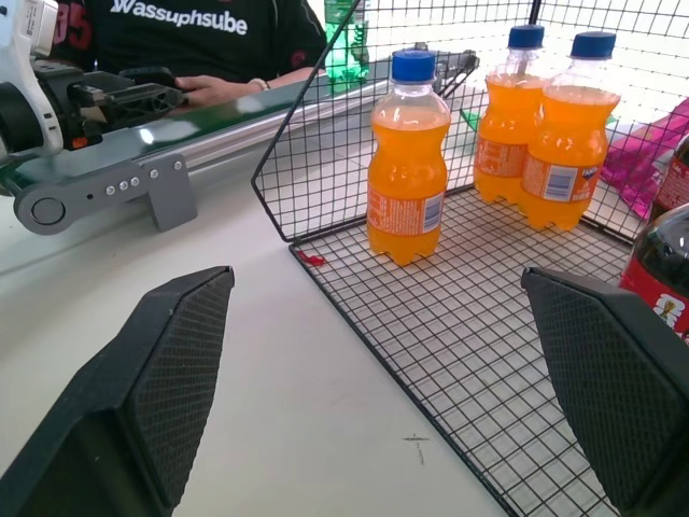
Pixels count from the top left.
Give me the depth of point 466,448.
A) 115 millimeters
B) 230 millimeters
B
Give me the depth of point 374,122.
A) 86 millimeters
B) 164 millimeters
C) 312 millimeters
C
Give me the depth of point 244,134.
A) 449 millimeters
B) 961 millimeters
A
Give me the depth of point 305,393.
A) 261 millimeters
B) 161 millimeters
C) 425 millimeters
A
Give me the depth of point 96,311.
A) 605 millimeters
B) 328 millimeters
B
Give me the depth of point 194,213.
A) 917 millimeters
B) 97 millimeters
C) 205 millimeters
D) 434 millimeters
D
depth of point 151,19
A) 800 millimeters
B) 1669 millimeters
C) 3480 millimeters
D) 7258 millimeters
A
